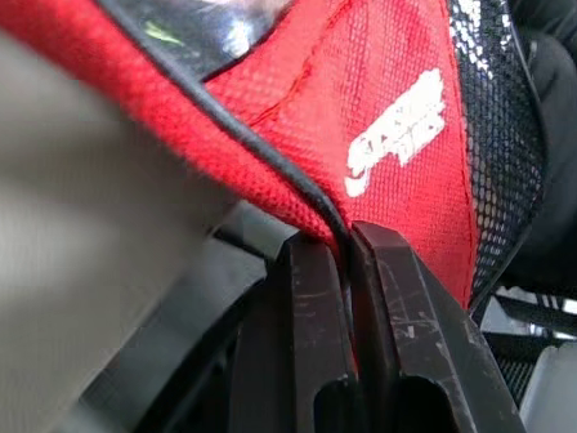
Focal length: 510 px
### What distance separates the surface at (268, 173) from the camera, in m? Digits only.
0.07

### What distance separates the surface at (353, 422) from the camera, in m? Digits only.
0.06

### What distance separates the surface at (281, 155) from the camera, in m? Digits only.
0.07

### What distance separates the surface at (371, 67) from the camera, in m? Digits only.
0.11

